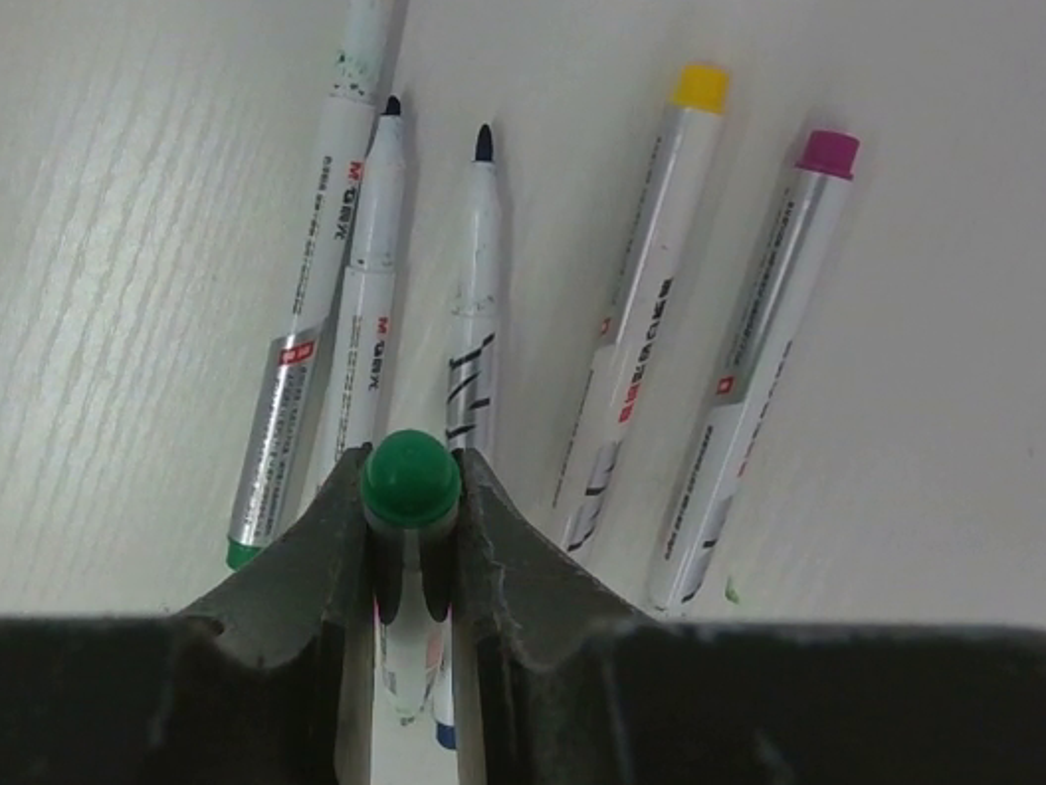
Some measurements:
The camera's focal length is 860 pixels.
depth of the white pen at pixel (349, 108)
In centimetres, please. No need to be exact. approximately 16 centimetres
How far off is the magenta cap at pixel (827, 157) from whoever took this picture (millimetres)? approximately 158 millimetres
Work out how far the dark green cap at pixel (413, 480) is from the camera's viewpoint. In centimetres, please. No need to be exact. approximately 11 centimetres
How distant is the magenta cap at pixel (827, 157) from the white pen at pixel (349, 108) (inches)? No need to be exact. approximately 4 inches
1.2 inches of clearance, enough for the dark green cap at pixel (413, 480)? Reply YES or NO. YES
